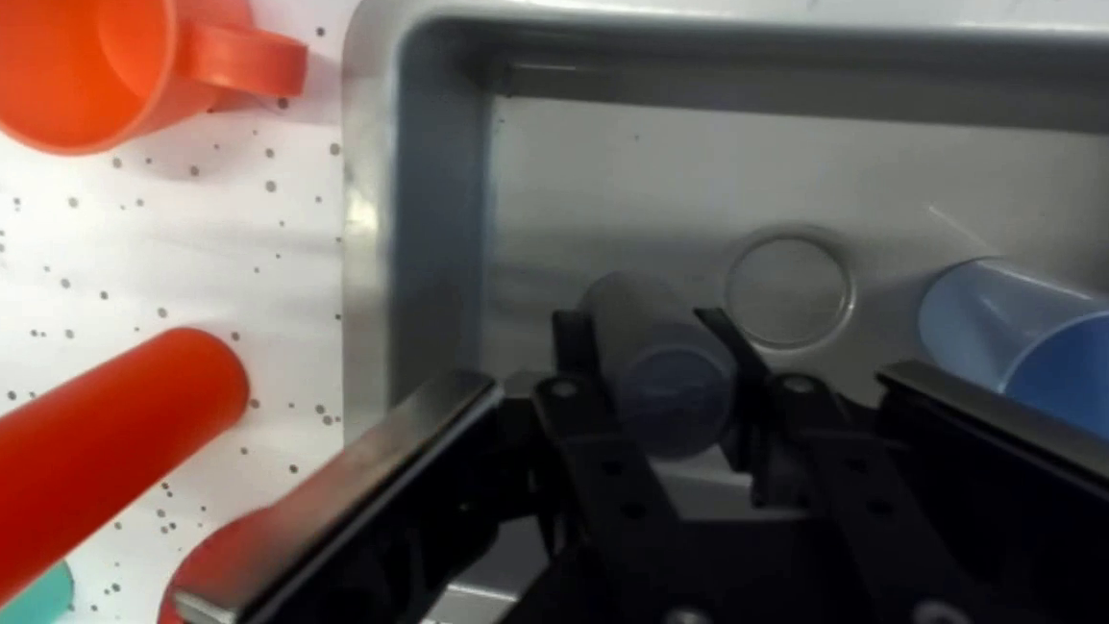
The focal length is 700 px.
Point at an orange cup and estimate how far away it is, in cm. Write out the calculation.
Position in the image: (32, 481)
Edges: (14, 410), (102, 524)
Apparent size = sqrt((102 - 14)**2 + (524 - 410)**2) = 144 px
True size ~ 3.4 cm
Distance from the camera = focal length * true size / apparent size = 700 * 3.4 / 144 = 16.5 cm
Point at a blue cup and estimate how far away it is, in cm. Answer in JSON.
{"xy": [1026, 334], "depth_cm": 16.3}
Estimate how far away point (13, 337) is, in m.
0.22
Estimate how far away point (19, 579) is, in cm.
15.0
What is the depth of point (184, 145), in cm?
19.3
